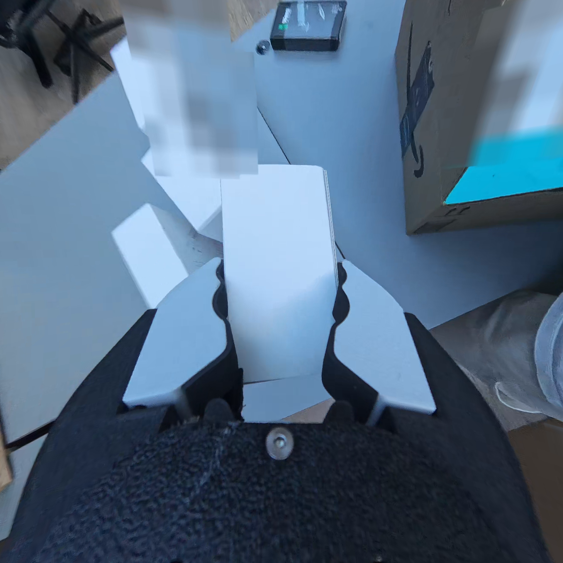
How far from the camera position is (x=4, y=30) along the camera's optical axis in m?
1.19

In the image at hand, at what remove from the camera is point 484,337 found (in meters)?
0.45

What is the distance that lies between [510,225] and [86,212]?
0.81 m

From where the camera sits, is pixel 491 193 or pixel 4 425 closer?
pixel 491 193

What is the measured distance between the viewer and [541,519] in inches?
28.22

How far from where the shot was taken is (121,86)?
0.48 meters

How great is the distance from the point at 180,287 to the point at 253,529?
0.08 meters

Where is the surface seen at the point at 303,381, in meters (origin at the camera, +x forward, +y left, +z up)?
(0.389, -0.035, -0.165)

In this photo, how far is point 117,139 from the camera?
48.2cm

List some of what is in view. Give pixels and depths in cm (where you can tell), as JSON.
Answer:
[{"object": "plain white box", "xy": [274, 243], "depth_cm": 11.5}, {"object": "carton", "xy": [456, 122]}, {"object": "grey table", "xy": [61, 228], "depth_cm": 50.8}]

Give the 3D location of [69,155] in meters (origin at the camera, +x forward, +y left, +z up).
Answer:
(0.509, 0.457, 0.271)

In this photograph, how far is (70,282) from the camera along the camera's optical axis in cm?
49.6

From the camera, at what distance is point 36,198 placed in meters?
0.53

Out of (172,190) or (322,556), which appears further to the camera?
(172,190)

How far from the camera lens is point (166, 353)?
0.234 ft

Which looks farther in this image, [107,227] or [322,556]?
[107,227]

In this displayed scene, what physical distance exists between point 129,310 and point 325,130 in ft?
1.75

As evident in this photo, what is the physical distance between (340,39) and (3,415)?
3.547 feet
